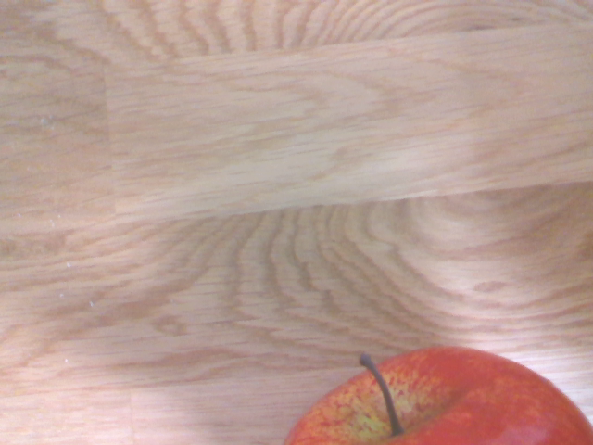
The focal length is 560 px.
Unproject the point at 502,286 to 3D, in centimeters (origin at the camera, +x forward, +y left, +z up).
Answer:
(17.6, -6.4, -1.9)

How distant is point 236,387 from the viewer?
0.174m

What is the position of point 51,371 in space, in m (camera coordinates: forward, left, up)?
(0.173, 0.075, -0.045)

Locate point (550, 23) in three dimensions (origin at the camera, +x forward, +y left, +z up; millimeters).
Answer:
(178, -80, 63)

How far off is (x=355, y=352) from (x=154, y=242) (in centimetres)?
7.1

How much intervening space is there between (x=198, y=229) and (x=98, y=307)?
0.127 ft

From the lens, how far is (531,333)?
0.576ft

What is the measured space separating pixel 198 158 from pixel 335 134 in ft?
0.143

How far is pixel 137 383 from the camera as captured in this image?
0.568 ft

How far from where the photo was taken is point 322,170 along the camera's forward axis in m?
0.176

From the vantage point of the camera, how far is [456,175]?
176mm

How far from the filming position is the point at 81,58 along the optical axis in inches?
6.90

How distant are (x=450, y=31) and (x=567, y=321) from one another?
9.8 centimetres

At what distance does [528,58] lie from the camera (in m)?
0.178

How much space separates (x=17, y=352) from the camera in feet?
0.567

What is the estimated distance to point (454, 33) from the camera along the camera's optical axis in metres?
0.178

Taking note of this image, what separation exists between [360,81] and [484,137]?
42 millimetres

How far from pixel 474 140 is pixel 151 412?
0.429ft
